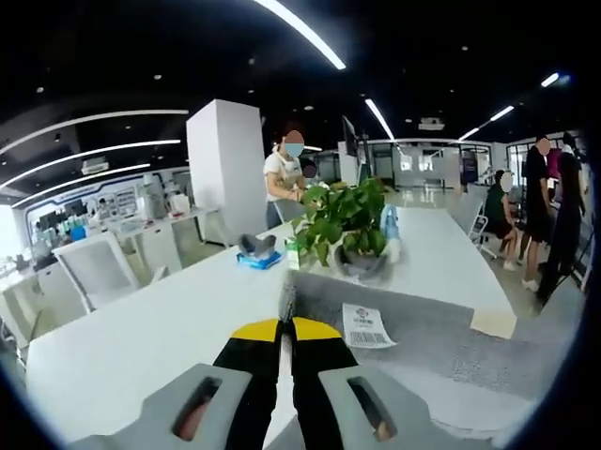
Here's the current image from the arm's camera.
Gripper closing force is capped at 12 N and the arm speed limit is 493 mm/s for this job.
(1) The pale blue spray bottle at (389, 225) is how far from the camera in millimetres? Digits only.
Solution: 616
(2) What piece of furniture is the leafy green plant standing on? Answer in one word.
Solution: Desk
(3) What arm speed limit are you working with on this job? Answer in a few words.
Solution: 493 mm/s
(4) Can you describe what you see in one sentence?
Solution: My gripper is over a white desk with a leafy green plant and a grey surface bearing a printed label, in a bright-lit open office with a dark ceiling and several people in the background.
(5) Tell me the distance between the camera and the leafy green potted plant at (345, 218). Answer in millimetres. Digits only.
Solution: 596
